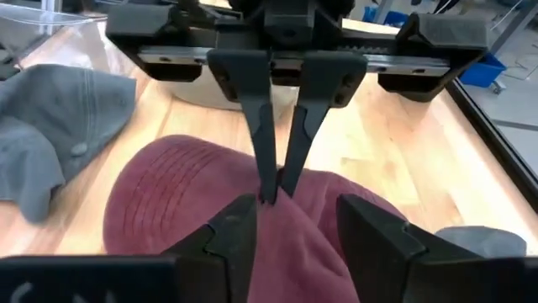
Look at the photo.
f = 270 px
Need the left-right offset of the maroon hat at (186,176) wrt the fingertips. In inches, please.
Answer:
Left: 2.3 in
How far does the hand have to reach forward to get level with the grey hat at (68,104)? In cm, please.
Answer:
Around 20.2 cm
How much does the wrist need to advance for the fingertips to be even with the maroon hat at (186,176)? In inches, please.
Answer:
Around 1.6 in
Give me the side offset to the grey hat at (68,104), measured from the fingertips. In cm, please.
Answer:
Left: 23.5 cm
